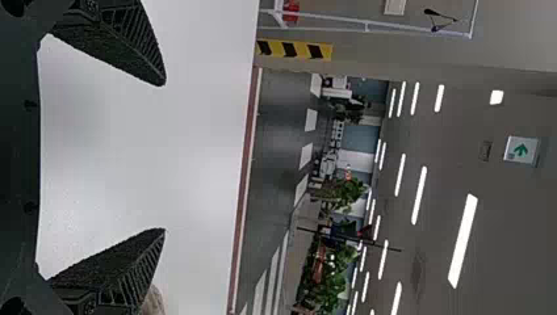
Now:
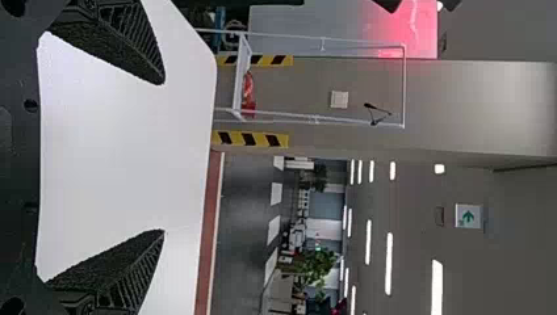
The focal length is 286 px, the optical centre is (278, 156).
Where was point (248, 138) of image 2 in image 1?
[289, 48]
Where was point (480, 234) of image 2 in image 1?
[529, 169]
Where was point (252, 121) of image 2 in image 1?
[295, 28]
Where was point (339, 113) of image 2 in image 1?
[394, 20]
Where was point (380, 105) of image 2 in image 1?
[443, 12]
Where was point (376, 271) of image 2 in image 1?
[404, 202]
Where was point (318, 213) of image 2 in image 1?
[351, 145]
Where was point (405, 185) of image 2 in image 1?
[450, 118]
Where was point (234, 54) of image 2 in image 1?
out of view
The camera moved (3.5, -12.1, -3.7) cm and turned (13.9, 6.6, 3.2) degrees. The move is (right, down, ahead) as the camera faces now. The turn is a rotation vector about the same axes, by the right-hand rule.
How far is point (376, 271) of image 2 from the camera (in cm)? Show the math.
Same point in image 1: (404, 202)
Lens distortion: small
Corrected for the turn = (404, 202) rotated by (-13.9, -6.6, -3.2) degrees = (378, 267)
Parallax in y = 267 - 271 = -4 px, too small to triangulate
Depth by eye: about 704.3 cm
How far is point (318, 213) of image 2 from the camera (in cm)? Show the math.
Same point in image 1: (351, 145)
Lens distortion: small
Corrected for the turn = (351, 145) rotated by (-13.9, -6.6, -3.2) degrees = (319, 212)
Parallax in x = 319 - 318 = 1 px, too small to triangulate
Depth by eye: about 1328.0 cm
